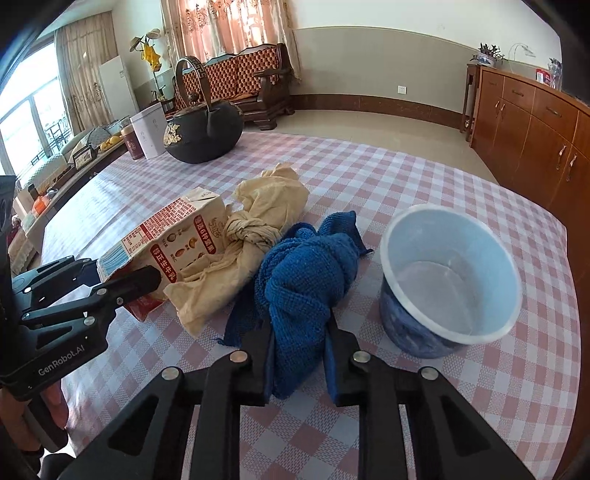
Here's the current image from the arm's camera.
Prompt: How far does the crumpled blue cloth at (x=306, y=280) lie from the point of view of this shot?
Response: 9.7cm.

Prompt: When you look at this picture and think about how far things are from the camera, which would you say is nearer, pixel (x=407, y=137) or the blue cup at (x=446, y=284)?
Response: The blue cup at (x=446, y=284).

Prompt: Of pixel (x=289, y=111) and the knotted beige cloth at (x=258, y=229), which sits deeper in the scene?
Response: Pixel (x=289, y=111).

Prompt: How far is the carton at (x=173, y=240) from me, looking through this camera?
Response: 13.8cm.

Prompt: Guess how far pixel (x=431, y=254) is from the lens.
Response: 13.6cm.

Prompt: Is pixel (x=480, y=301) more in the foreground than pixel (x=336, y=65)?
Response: Yes.

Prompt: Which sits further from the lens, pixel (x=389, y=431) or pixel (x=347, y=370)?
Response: Pixel (x=347, y=370).

